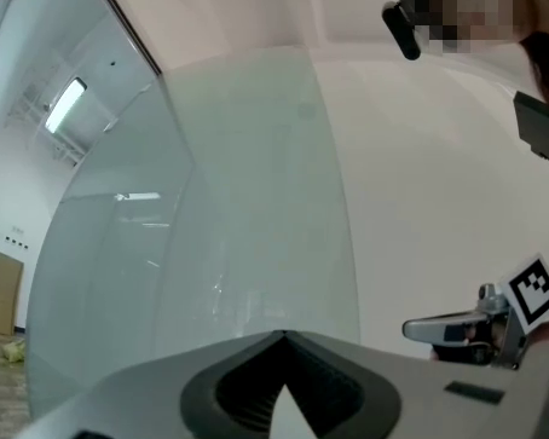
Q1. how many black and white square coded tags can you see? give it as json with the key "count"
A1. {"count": 1}

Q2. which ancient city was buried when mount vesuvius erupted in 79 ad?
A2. pompeii

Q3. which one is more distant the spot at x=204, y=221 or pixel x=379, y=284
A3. The spot at x=204, y=221

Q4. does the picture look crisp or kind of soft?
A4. it looks a bit soft, with fine details slightly blurred.

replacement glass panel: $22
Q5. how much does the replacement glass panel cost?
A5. $22

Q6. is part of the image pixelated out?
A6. yes, there's a pixelated patch near the top right.

